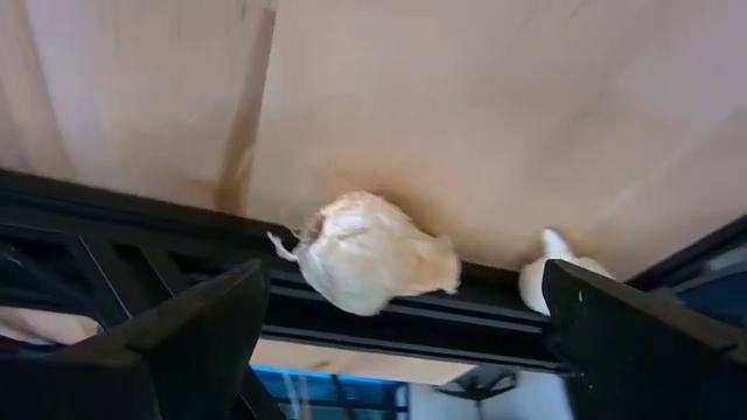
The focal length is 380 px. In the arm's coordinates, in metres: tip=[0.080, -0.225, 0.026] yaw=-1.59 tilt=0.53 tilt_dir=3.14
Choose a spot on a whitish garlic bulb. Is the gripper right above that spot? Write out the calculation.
Whitish garlic bulb: pixel (371, 253)
Spot straight below the gripper: (403, 182)
Gap right in the picture ≈ -0.012 m
Gap up in the picture ≈ -0.007 m
Picture right, in the arm's axes = (cos(yaw), sin(yaw)) = (cos(-1.59), sin(-1.59)) = (-0.019, -1.000)
Picture up, in the arm's axes = (-sin(yaw), cos(yaw)) = (1.000, -0.019)
Move = gap right × picture right + gap up × picture up = -0.012 × (-0.019, -1.000) + (-0.007) × (1.000, -0.019) = (-0.007, 0.012) m
Target = tip + move = (0.080, -0.225) + (-0.007, 0.012) = (0.073, -0.213) m
Distance to move = √((-0.007)² + 0.012²) = 0.014 m
Lined up (within 0.02 m)? 0.014 < 0.02, so yes
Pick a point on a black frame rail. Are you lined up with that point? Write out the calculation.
Black frame rail: pixel (140, 222)
Spot straight below the gripper: (403, 182)
Gap right in the picture ≈ -0.096 m
Gap up in the picture ≈ -0.010 m
Picture right, in the arm's axes = (cos(yaw), sin(yaw)) = (cos(-1.59), sin(-1.59)) = (-0.019, -1.000)
Picture up, in the arm's axes = (-sin(yaw), cos(yaw)) = (1.000, -0.019)
Move = gap right × picture right + gap up × picture up = -0.096 × (-0.019, -1.000) + (-0.010) × (1.000, -0.019) = (-0.008, 0.096) m
Target = tip + move = (0.080, -0.225) + (-0.008, 0.096) = (0.072, -0.129) m
Distance to move = √((-0.008)² + 0.096²) = 0.096 m
Lined up (within 0.02 m)? 0.096 ≥ 0.02, so no
